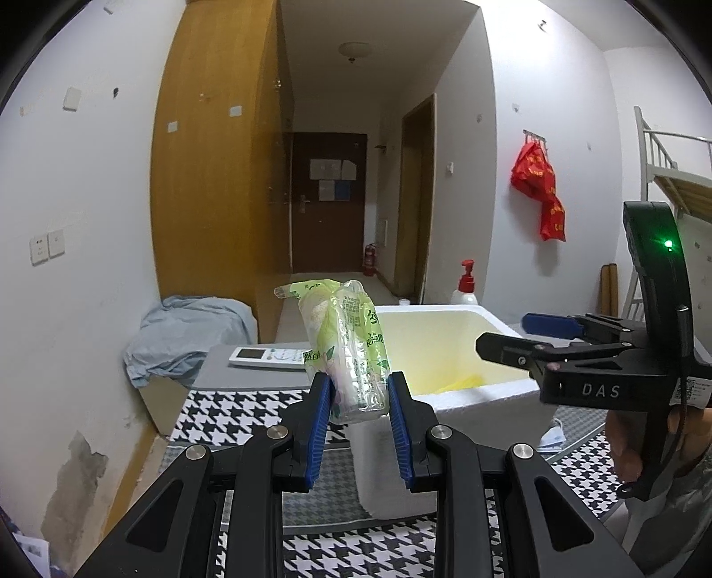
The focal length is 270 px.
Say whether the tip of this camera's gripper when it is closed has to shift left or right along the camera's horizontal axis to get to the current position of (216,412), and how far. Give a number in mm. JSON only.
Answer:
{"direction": "left", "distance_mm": 210}

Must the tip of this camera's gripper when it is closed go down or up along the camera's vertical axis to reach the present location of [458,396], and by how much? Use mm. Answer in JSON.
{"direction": "down", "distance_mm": 23}

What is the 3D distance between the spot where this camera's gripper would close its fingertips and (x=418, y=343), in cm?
20.5

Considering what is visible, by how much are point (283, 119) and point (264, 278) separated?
5.580 feet

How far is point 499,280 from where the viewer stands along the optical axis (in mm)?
1470

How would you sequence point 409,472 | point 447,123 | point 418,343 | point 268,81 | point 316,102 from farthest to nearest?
point 316,102 → point 447,123 → point 268,81 → point 418,343 → point 409,472

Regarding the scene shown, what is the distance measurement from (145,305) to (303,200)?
2911 mm

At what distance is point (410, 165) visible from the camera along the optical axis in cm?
254.9

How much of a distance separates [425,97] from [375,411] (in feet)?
8.865

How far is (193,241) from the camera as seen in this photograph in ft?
3.954

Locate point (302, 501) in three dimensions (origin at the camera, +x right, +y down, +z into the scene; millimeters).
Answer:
(-59, 204, 235)

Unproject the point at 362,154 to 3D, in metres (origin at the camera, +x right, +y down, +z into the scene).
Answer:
(0.066, -2.210, 3.448)

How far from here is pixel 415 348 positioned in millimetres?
324

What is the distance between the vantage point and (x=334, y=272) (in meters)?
4.037

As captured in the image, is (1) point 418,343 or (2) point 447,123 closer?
(1) point 418,343

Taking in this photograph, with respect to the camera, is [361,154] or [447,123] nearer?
[447,123]

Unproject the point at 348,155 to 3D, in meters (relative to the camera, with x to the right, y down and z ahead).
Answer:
(-0.135, -2.168, 3.430)

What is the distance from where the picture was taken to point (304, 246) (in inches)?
150.29

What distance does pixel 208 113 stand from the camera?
0.962 metres

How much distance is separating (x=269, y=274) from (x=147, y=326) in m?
0.989

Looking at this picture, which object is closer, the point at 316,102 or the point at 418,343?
the point at 418,343

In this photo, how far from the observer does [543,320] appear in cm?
19.3

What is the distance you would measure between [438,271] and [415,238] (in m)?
0.931

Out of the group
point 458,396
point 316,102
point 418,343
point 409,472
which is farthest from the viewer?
point 316,102

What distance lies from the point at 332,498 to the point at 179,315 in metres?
1.273

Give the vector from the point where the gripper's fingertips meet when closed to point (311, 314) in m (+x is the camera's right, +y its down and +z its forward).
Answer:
(-0.024, -0.032, 0.009)

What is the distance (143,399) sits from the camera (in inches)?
36.39
